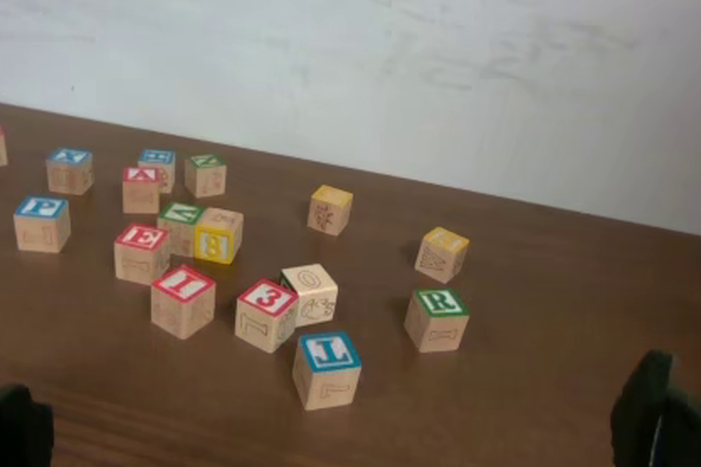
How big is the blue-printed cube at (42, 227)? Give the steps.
Physical span ≈ 4.1 cm
Edges: (42, 197), (42, 251)
Span in pixels = 251 - 197 = 54 px
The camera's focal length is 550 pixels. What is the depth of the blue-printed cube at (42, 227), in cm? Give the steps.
Depth = focal length × physical span / span in pixels = 550 × 4.1 / 54 = 41.8 cm
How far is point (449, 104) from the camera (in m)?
0.582
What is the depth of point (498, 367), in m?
0.371
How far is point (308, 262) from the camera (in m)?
0.451
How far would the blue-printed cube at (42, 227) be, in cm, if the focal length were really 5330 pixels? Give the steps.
Depth = focal length × physical span / span in pixels = 5330 × 4.1 / 54 = 404.7 cm
